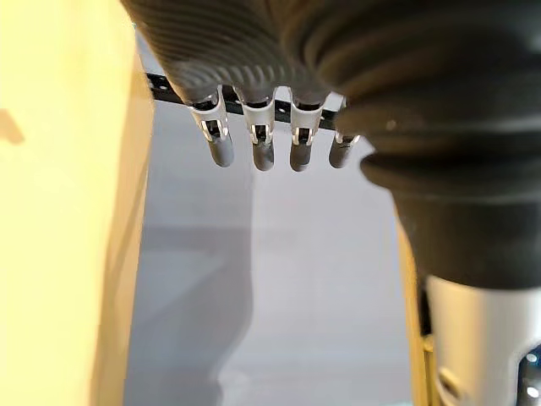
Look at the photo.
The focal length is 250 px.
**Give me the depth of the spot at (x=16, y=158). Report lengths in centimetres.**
about 13.4 cm

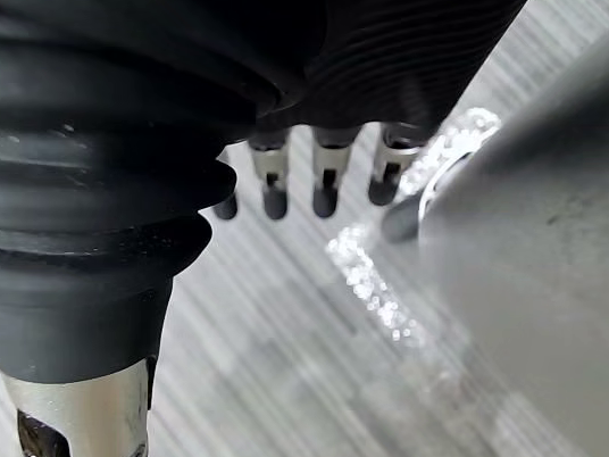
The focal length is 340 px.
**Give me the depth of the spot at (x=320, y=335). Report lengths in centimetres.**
about 59.0 cm

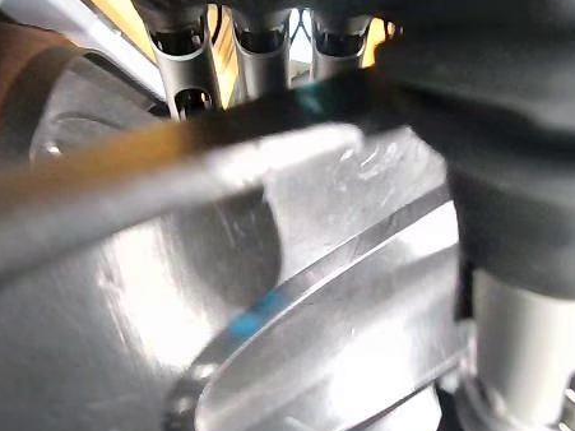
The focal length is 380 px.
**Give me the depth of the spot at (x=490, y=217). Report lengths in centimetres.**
about 6.4 cm

